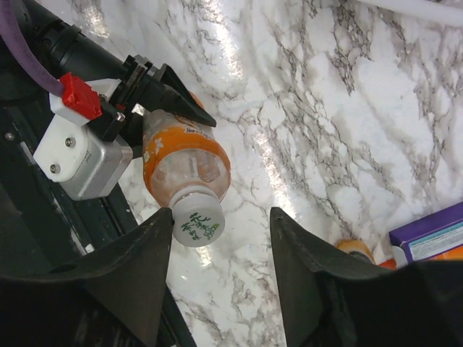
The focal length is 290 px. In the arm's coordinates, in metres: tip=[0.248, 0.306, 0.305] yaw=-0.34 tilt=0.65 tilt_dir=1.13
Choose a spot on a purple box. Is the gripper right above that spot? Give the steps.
Purple box: pixel (430, 236)
Going straight down, the gripper lands at: (220, 201)
Gap right in the image ≈ 0.337 m
Gap up in the image ≈ -0.145 m
Image right, in the arm's axes = (cos(yaw), sin(yaw)) = (cos(-0.34), sin(-0.34)) = (0.943, -0.333)
Image up, in the arm's axes = (-sin(yaw), cos(yaw)) = (0.333, 0.943)
Move = gap right × image right + gap up × image up = 0.337 × (0.943, -0.333) + (-0.145) × (0.333, 0.943) = (0.270, -0.249) m
Target = tip + move = (0.248, 0.306) + (0.270, -0.249) = (0.518, 0.057) m
Distance to move = √(0.270² + (-0.249)²) = 0.367 m
Lined up (within 0.02 m)? 0.367 ≥ 0.02, so no
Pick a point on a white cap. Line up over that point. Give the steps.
White cap: pixel (198, 213)
Going straight down, the gripper lands at: (220, 201)
Gap right in the image ≈ -0.013 m
Gap up in the image ≈ -0.003 m
Image right, in the arm's axes = (cos(yaw), sin(yaw)) = (cos(-0.34), sin(-0.34)) = (0.943, -0.333)
Image up, in the arm's axes = (-sin(yaw), cos(yaw)) = (0.333, 0.943)
Move = gap right × image right + gap up × image up = -0.013 × (0.943, -0.333) + (-0.003) × (0.333, 0.943) = (-0.013, 0.002) m
Target = tip + move = (0.248, 0.306) + (-0.013, 0.002) = (0.235, 0.308) m
Distance to move = √((-0.013)² + 0.002²) = 0.013 m
Lined up before the move (within 0.02 m)? 0.013 < 0.02, so yes
